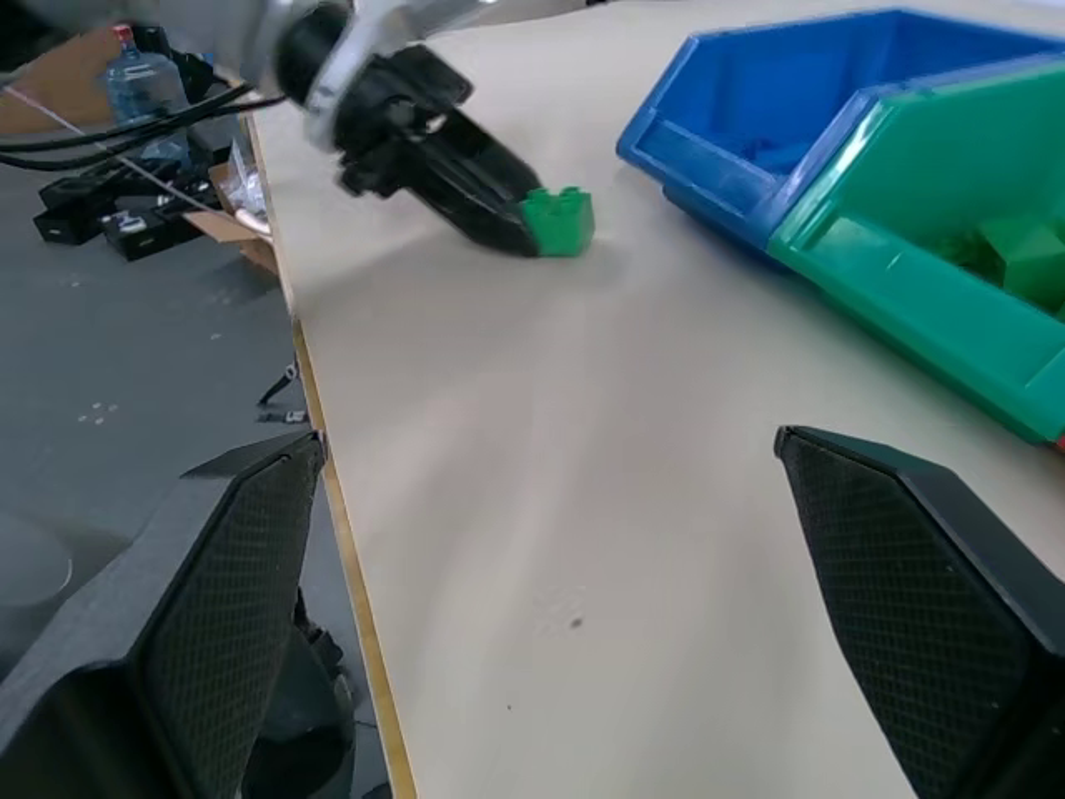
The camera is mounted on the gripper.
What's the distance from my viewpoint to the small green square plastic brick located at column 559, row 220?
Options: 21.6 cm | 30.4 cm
30.4 cm

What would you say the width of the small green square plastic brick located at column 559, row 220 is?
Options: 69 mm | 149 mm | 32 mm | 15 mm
32 mm

